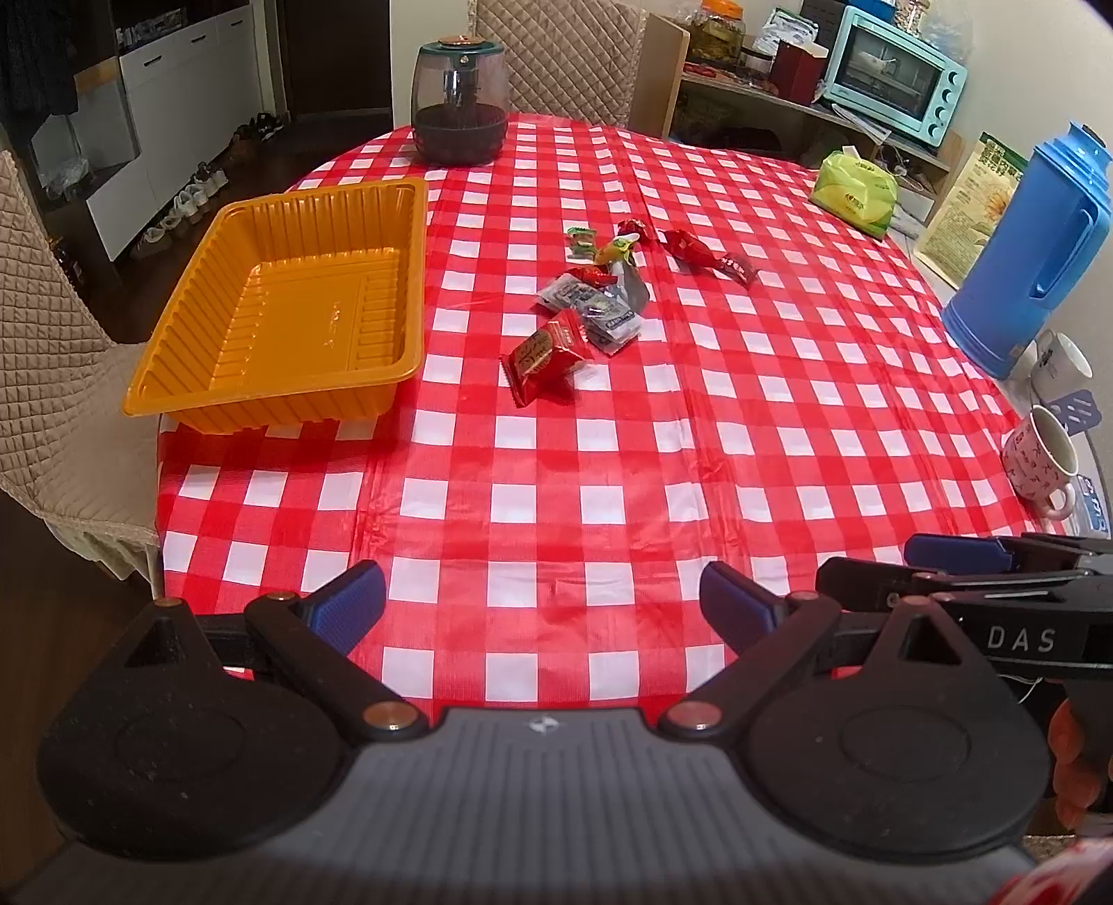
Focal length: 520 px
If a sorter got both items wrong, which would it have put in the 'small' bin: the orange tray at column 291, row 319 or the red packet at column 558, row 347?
the orange tray
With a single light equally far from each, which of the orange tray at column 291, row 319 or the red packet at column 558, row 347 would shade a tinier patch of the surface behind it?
the red packet
